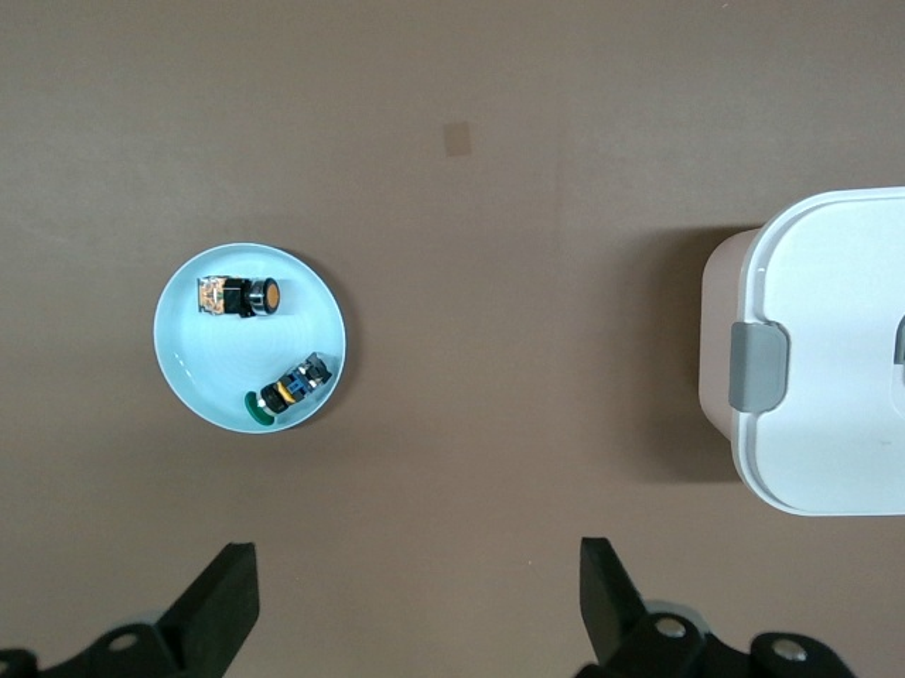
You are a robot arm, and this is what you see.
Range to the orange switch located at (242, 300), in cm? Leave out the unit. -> 50.4
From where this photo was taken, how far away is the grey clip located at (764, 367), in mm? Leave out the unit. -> 378
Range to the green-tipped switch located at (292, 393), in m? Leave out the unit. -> 0.510
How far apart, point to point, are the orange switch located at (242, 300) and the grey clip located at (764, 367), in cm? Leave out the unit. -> 43.4
